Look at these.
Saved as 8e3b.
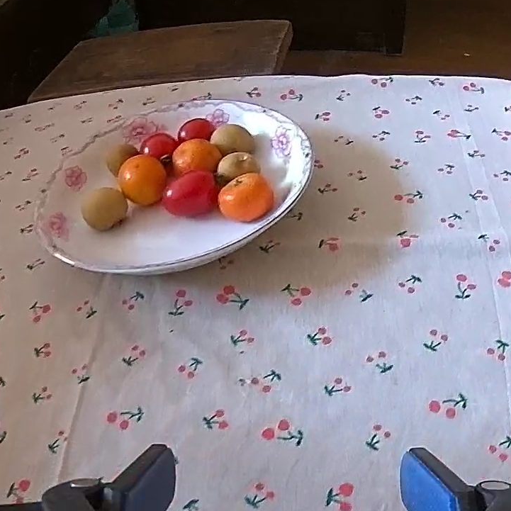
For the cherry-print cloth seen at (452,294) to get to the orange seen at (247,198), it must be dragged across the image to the left.
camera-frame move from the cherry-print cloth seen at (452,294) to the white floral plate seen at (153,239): 7 inches to the left, 1 inch up and 2 inches forward
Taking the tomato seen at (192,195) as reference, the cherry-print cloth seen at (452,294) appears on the right side in the photo.
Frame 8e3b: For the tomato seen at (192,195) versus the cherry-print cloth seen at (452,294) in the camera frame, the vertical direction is up.
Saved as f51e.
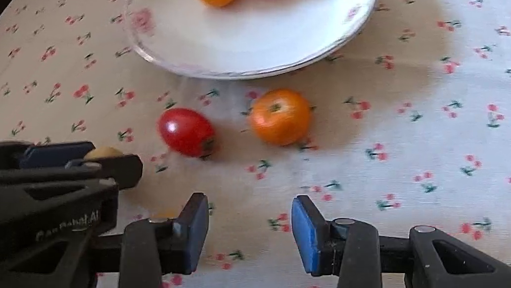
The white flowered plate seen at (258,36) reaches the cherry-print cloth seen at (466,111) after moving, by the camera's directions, 5 inches to the right, 2 inches down and 2 inches back.
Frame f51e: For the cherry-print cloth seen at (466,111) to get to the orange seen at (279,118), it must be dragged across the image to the left.
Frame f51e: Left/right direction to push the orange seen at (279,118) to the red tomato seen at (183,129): left.
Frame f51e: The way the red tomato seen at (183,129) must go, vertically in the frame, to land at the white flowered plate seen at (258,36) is up.
